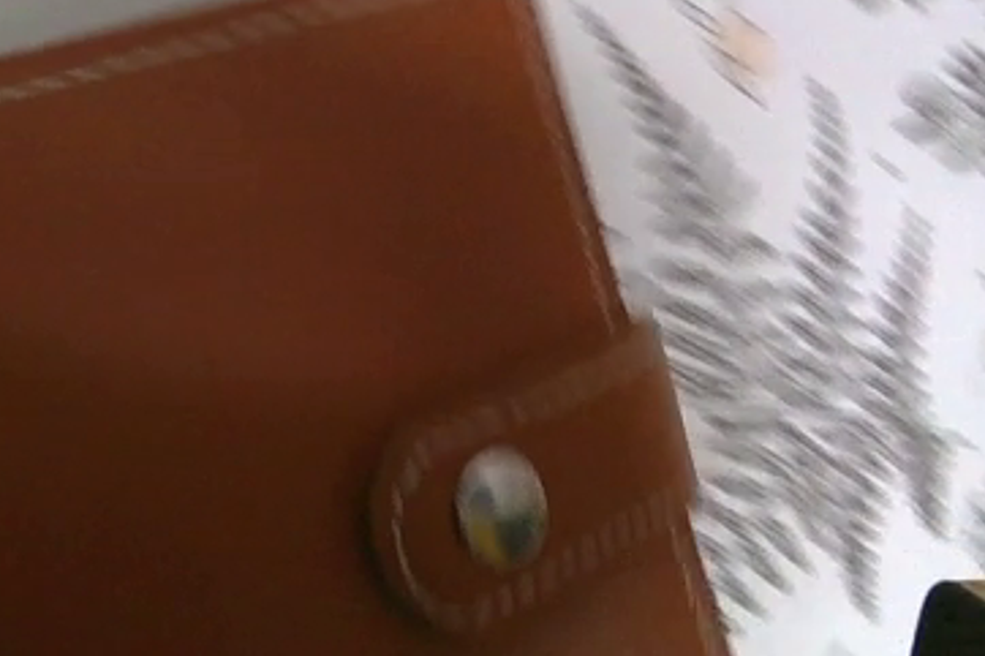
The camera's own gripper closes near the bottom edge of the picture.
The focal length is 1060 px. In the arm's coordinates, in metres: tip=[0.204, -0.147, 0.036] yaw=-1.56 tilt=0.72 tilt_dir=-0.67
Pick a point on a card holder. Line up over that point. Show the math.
Card holder: at (199, 412)
Going straight down, the gripper lands at: (402, 628)
Error right in the picture ~ -0.019 m
Error up in the picture ~ 0.020 m
Picture right, in the arm's axes = (cos(yaw), sin(yaw)) = (cos(-1.56), sin(-1.56)) = (0.011, -1.000)
Picture up, in the arm's axes = (-sin(yaw), cos(yaw)) = (1.000, 0.011)
Move = error right * picture right + error up * picture up = -0.019 * (0.011, -1.000) + 0.020 * (1.000, 0.011) = (0.020, 0.019) m
Target = tip + move = (0.204, -0.147) + (0.020, 0.019) = (0.224, -0.128) m
Length of the move = sqrt(0.020**2 + 0.019**2) = 0.028 m
Lined up before moving (within 0.02 m)? 0.028 >= 0.02, so no
